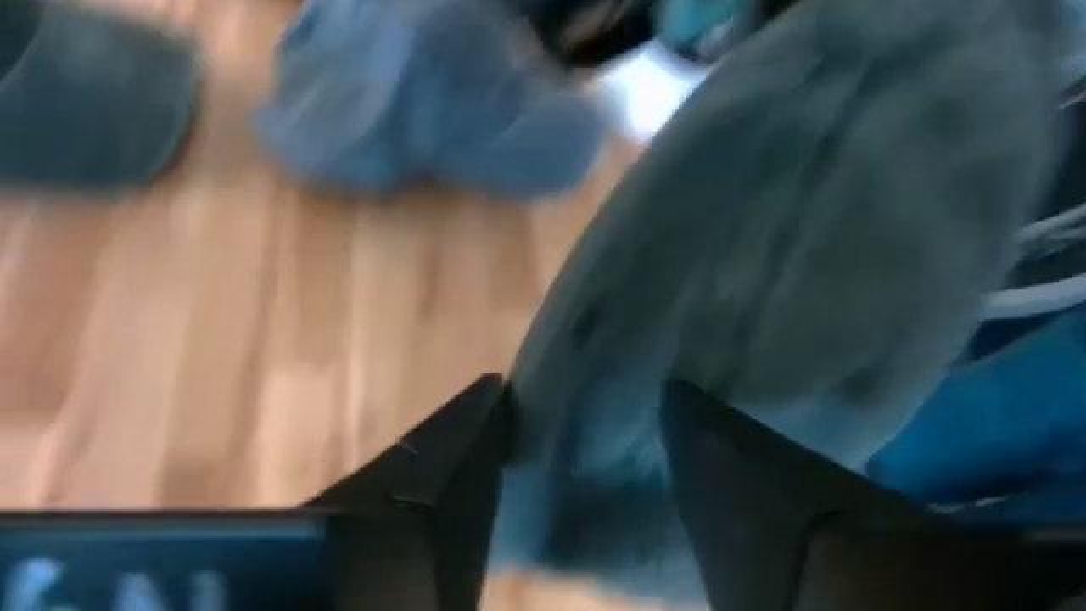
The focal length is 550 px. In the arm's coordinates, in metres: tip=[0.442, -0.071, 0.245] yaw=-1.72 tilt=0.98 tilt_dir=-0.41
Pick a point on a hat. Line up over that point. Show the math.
Hat: pixel (99, 77)
Spot straight below the gripper: (597, 406)
Gap right in the image ~ -0.216 m
Gap up in the image ~ 0.231 m
Image right, in the arm's axes = (cos(yaw), sin(yaw)) = (cos(-1.72), sin(-1.72)) = (-0.149, -0.989)
Image up, in the arm's axes = (-sin(yaw), cos(yaw)) = (0.989, -0.149)
Move = gap right * image right + gap up * image up = -0.216 * (-0.149, -0.989) + 0.231 * (0.989, -0.149) = (0.261, 0.179) m
Target = tip + move = (0.442, -0.071) + (0.261, 0.179) = (0.703, 0.108) m
Distance to move = sqrt(0.261**2 + 0.179**2) = 0.316 m
Lined up before moving (within 0.02 m)? 0.316 >= 0.02, so no
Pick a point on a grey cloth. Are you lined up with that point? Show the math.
Grey cloth: pixel (416, 99)
Spot straight below the gripper: (597, 406)
Gap right in the image ~ -0.047 m
Gap up in the image ~ 0.243 m
Image right, in the arm's axes = (cos(yaw), sin(yaw)) = (cos(-1.72), sin(-1.72)) = (-0.149, -0.989)
Image up, in the arm's axes = (-sin(yaw), cos(yaw)) = (0.989, -0.149)
Move = gap right * image right + gap up * image up = -0.047 * (-0.149, -0.989) + 0.243 * (0.989, -0.149) = (0.247, 0.010) m
Target = tip + move = (0.442, -0.071) + (0.247, 0.010) = (0.689, -0.061) m
Distance to move = sqrt(0.247**2 + 0.010**2) = 0.247 m
Lined up (within 0.02 m)? 0.247 >= 0.02, so no
